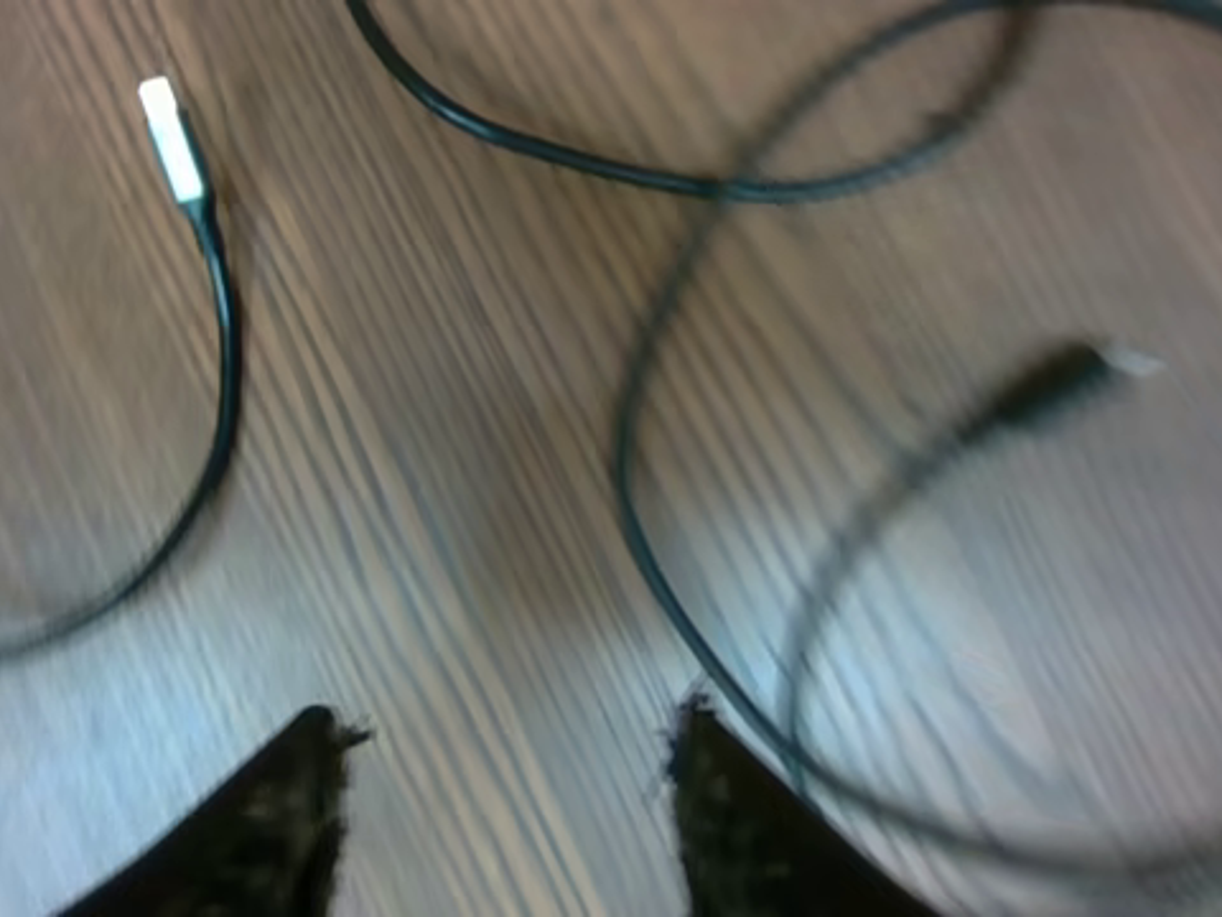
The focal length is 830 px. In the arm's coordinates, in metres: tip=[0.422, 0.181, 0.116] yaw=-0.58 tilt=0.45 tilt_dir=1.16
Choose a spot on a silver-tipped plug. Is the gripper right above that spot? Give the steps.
Silver-tipped plug: at (166, 118)
Going straight down, the gripper lands at: (551, 581)
Offset right in the picture ≈ -0.096 m
Offset up in the picture ≈ 0.118 m
Picture right, in the arm's axes = (cos(yaw), sin(yaw)) = (cos(-0.58), sin(-0.58)) = (0.836, -0.548)
Picture up, in the arm's axes = (-sin(yaw), cos(yaw)) = (0.548, 0.836)
Move = offset right * picture right + offset up * picture up = -0.096 * (0.836, -0.548) + 0.118 * (0.548, 0.836) = (-0.016, 0.151) m
Target = tip + move = (0.422, 0.181) + (-0.016, 0.151) = (0.406, 0.332) m
Length of the move = sqrt((-0.016)^2 + 0.151^2) = 0.152 m
Lined up (within 0.02 m)? 0.152 >= 0.02, so no
